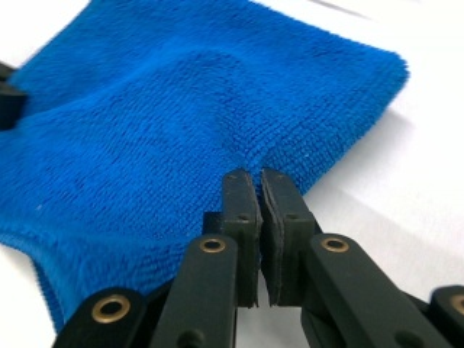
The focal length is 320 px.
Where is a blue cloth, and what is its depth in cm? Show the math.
Location: (189, 90)
Edge pixels: (16, 248), (291, 19)
Size in pixels = √((291 - 16)² + (248 - 19)²) = 358 px
Actual size ≈ 13.9 cm
Depth = focal length · actual size / size in pixels = 320 · 13.9 / 358 = 12.4 cm
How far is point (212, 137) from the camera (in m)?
0.115
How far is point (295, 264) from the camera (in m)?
0.073
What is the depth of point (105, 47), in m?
0.163
